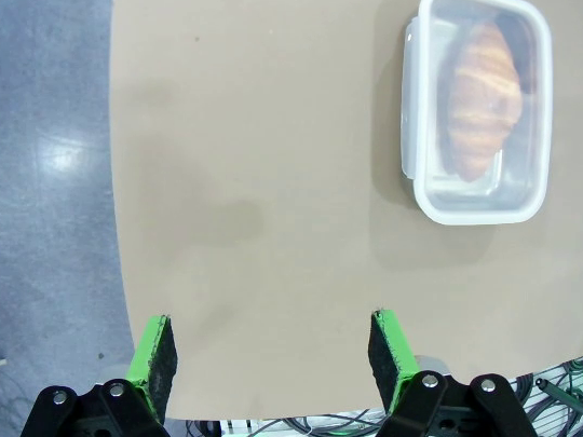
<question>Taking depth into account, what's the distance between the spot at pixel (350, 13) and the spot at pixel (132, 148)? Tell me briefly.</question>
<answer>Around 21.7 centimeters, point to point.</answer>
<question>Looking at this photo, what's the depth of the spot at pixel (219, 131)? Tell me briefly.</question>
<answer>Close to 31.3 centimeters.</answer>
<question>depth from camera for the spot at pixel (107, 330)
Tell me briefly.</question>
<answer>Depth: 123.7 centimeters.</answer>
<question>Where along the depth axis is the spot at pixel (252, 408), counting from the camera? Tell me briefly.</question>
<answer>Approximately 38.4 centimeters.</answer>
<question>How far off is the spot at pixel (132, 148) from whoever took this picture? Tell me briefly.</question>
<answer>Estimated at 30.7 centimeters.</answer>
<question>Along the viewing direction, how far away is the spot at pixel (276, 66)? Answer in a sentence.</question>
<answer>Its depth is about 30.5 centimeters.</answer>
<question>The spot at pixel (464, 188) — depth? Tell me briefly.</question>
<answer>Maybe 34.9 centimeters.</answer>
